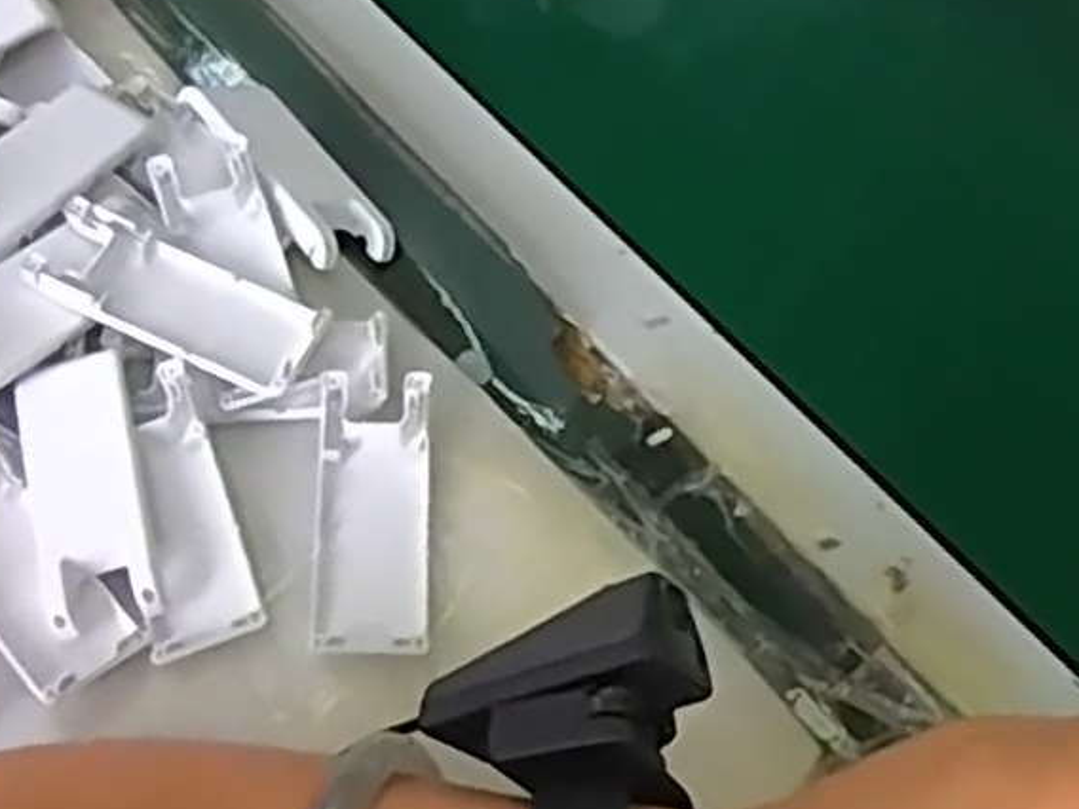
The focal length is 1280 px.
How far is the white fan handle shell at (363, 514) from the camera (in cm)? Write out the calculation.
Edge pixels: (406, 373), (396, 656)
True size ~ 9.6 cm
Size in the image = sqrt((406 - 396)**2 + (656 - 373)**2) = 283 px
Depth = focal length * true size / size in the image = 1280 * 9.6 / 283 = 43.4 cm
